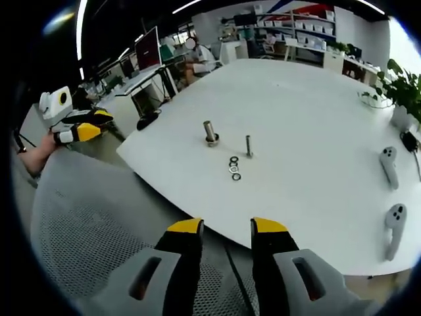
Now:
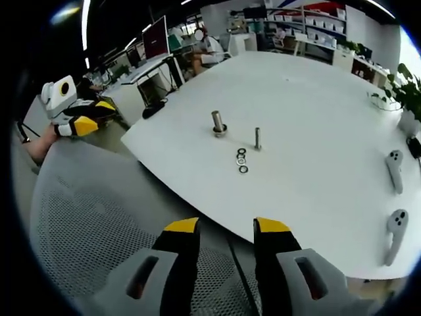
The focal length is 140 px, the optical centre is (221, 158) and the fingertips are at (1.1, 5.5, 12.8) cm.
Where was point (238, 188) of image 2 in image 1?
[232, 196]
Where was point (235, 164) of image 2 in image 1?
[228, 172]
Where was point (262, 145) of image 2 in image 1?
[253, 152]
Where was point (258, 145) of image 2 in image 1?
[249, 153]
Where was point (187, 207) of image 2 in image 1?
[184, 216]
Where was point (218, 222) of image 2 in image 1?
[214, 229]
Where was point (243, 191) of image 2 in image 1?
[236, 198]
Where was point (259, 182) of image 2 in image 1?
[252, 188]
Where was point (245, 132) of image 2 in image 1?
[236, 140]
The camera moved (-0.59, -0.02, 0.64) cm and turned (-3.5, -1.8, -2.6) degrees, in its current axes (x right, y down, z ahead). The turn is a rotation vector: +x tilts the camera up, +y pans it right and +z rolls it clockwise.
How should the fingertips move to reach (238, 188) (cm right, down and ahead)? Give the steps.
Same point in image 1: (232, 196)
Lens distortion: small
With the camera's turn undone = (232, 196) rotated by (3.5, 1.8, 2.6) degrees = (235, 188)
Parallax in x = 235 − 238 = -3 px, too small to triangulate
Estimated depth ≈ 25.8 cm
Right of the camera ≈ 3.3 cm
Down from the camera ≈ 5.6 cm
From the fingertips = (right, down, depth) − fingertips = (3.3, 5.6, 25.8) − (1.1, 5.5, 12.8) = (2.2, 0.1, 13.0) cm
Would the fingertips close on that exact spot? no
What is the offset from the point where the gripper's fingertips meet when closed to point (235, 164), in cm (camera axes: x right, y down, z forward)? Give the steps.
Same point in image 1: (228, 172)
Lens distortion: small
With the camera's turn undone = (228, 172) rotated by (3.5, 1.8, 2.6) degrees = (232, 164)
Parallax in x = 232 − 235 = -3 px, too small to triangulate
Estimated depth ≈ 29.0 cm
Right of the camera ≈ 3.1 cm
Down from the camera ≈ 1.2 cm
From the fingertips = (right, down, depth) − fingertips = (3.1, 1.2, 29.0) − (1.1, 5.5, 12.8) = (2.0, -4.3, 16.2) cm
Would the fingertips close on that exact spot? no
